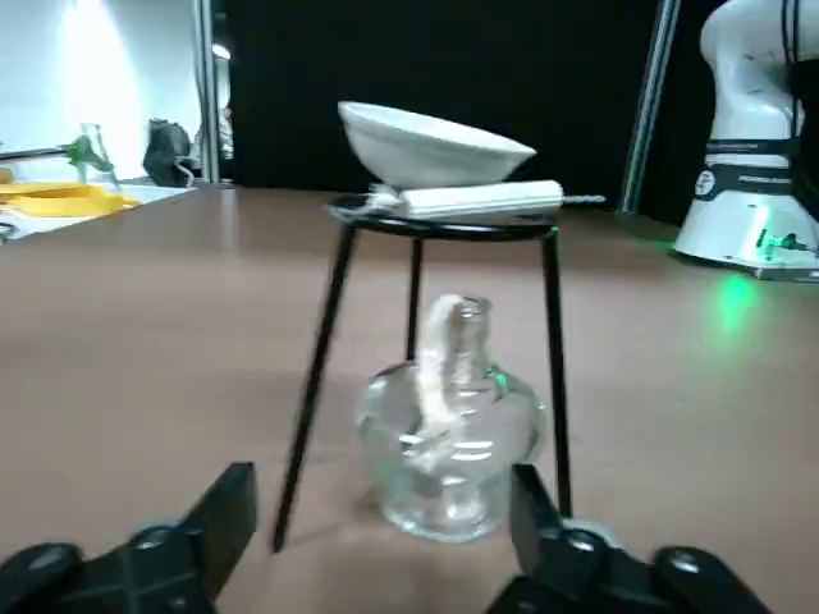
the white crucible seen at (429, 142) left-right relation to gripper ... Right
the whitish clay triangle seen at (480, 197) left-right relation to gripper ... Right
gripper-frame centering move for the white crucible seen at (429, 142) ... Right by 1.3 cm and up by 10.3 cm
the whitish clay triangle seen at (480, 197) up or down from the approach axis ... Up
